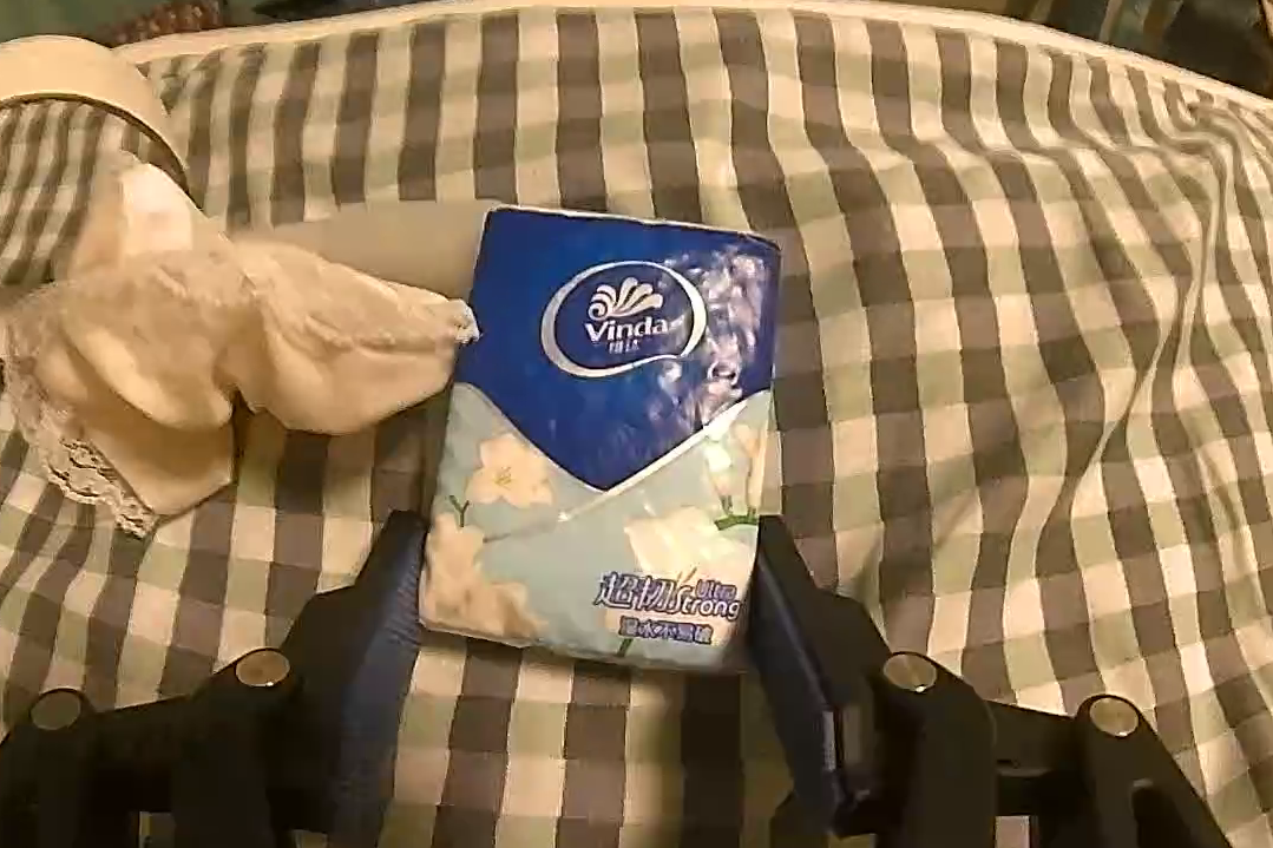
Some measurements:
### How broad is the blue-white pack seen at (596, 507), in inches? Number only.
1.9

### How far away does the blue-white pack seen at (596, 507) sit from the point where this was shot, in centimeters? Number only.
10.2

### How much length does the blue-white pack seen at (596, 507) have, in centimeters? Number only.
6.7

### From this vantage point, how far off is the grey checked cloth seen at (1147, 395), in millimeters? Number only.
116

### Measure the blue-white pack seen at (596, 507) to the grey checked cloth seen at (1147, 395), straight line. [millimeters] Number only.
115

